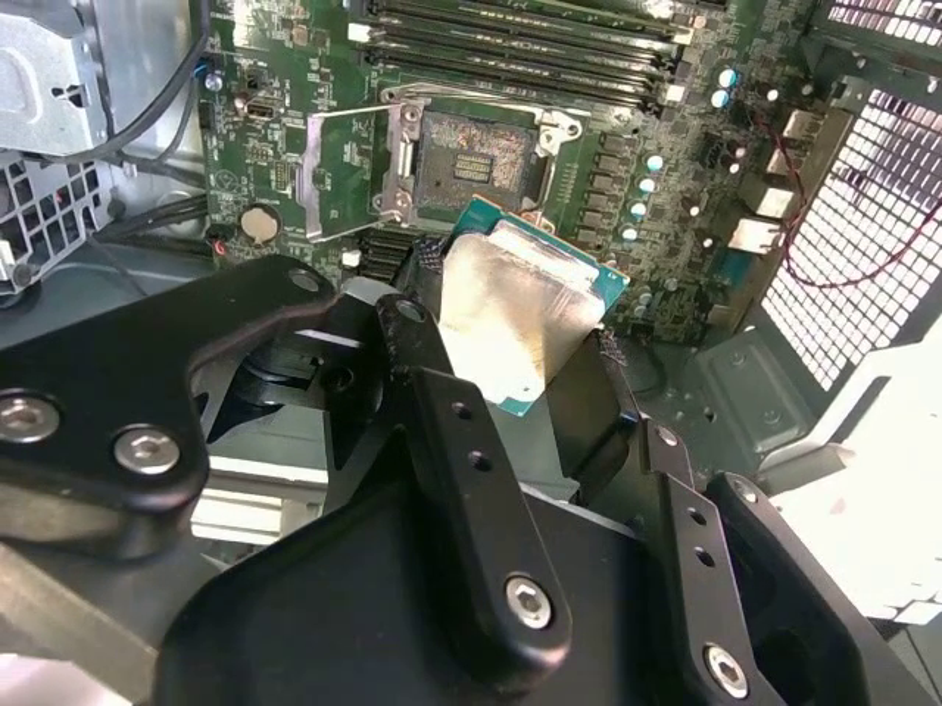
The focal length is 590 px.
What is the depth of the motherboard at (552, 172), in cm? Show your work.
True span ≈ 30.2 cm
Endpoints: (206, 172), (786, 172)
Span in pixels = 786 − 206 = 580 px
Depth = focal length × true span / span in pixels = 590 × 30.2 / 580 = 30.7 cm
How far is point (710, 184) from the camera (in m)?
0.31
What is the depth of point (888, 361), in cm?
21.1
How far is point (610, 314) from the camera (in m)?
0.36
